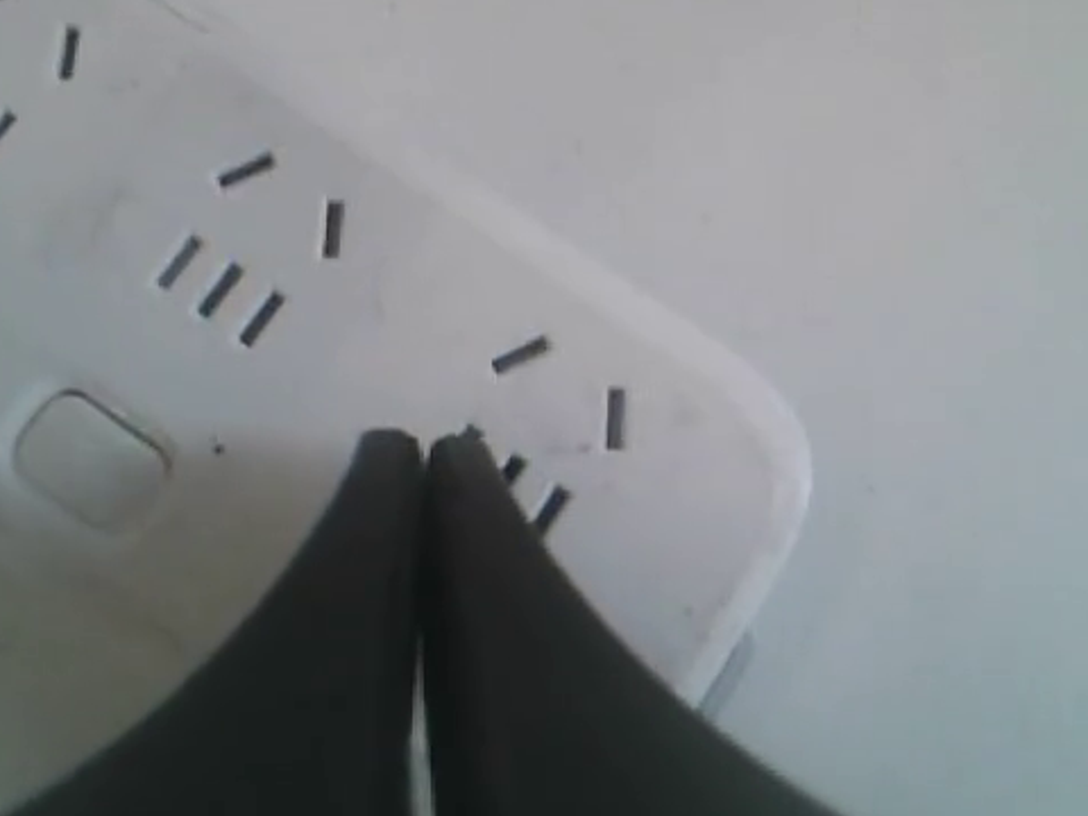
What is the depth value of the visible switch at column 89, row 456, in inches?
Close to 6.0 in.

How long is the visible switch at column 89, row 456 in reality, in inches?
Approximately 0.8 in.

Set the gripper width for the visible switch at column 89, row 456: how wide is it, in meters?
0.014 m, roughly.

